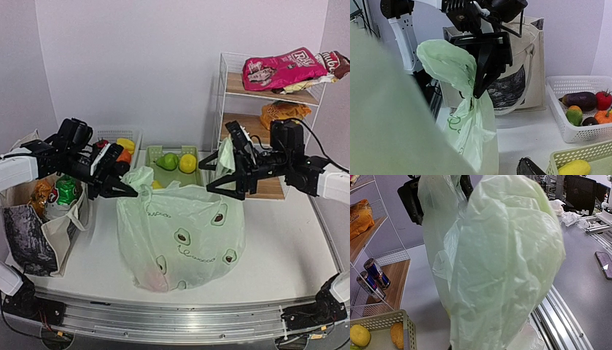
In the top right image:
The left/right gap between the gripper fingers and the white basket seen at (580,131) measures 32.7 cm to the right.
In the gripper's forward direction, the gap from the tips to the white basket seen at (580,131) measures 20.2 cm.
